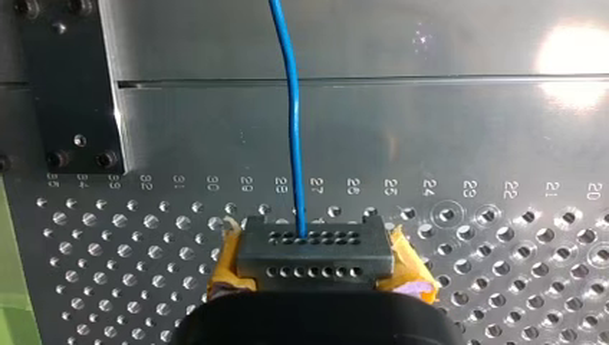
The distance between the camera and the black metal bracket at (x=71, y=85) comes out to 9 inches.
